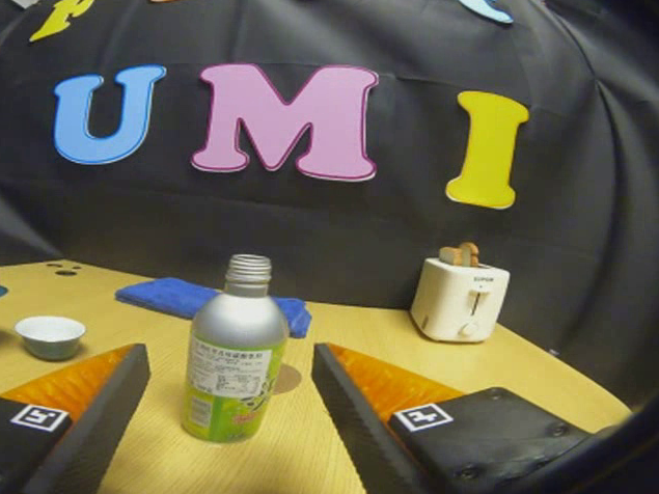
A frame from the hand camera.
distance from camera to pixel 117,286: 23.2in
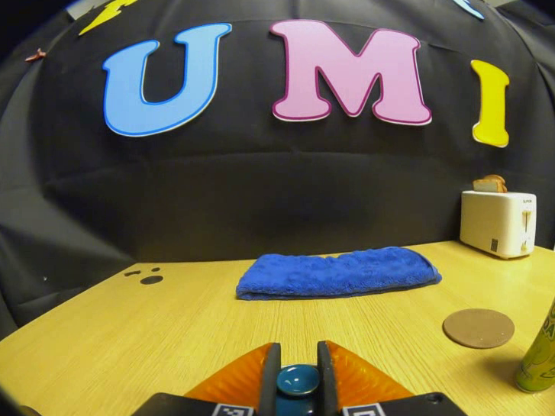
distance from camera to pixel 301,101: 18.0in
